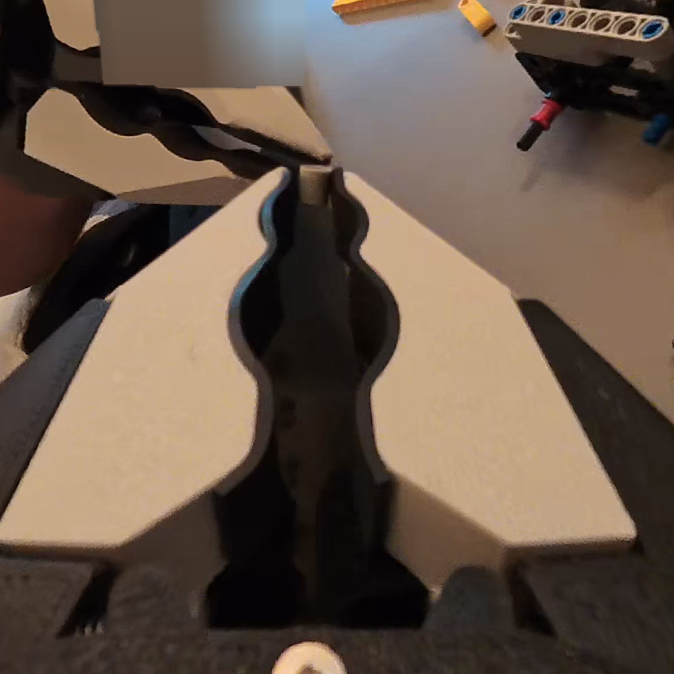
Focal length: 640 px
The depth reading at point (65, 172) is 7.5 inches.
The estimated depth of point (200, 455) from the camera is 2.9 inches.
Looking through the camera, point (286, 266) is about 10.1 inches away.
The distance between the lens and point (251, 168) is 6.3 inches.
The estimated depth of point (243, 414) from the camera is 3.1 inches.
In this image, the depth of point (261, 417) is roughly 3.1 inches.
